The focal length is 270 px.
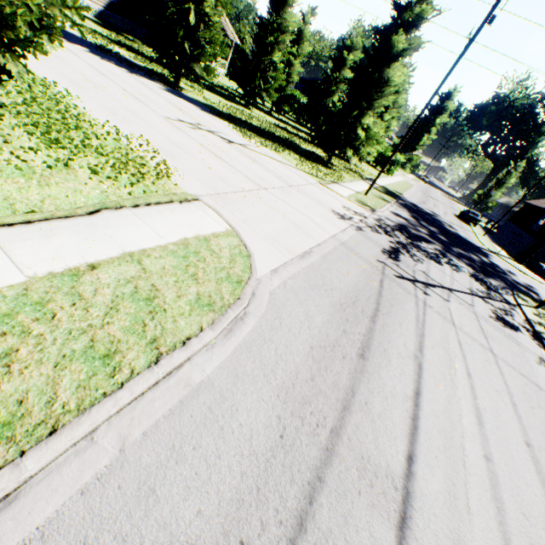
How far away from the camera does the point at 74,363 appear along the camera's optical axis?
302 centimetres

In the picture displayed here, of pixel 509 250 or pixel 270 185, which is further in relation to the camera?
pixel 509 250

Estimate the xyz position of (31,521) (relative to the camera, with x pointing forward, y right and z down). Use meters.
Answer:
(2.15, -1.91, 1.97)

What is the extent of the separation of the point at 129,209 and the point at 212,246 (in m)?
1.84

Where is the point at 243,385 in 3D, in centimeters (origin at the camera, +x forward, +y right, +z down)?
(386, -42, 160)

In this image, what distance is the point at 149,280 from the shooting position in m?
4.40

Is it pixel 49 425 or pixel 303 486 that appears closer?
pixel 49 425

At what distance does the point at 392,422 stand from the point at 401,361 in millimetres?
1733

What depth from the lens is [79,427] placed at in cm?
262

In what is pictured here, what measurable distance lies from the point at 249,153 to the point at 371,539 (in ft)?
46.5

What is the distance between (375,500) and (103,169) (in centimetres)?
810

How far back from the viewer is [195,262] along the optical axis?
17.2 ft

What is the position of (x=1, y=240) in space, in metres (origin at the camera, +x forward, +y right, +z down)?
(3.78, -3.76, -0.44)

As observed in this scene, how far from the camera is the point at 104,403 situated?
2863 mm

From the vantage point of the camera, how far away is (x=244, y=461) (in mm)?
3141

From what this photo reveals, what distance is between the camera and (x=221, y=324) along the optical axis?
4.39 meters

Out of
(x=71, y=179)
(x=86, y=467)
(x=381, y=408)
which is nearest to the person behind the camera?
(x=86, y=467)

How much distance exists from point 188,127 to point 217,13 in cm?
959

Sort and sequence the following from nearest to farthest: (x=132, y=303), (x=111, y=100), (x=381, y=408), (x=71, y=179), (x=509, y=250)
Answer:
(x=132, y=303), (x=381, y=408), (x=71, y=179), (x=111, y=100), (x=509, y=250)

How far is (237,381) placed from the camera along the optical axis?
3.87m

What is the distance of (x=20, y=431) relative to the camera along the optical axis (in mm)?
2422

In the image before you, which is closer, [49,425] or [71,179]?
[49,425]

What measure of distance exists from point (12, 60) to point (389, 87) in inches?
810
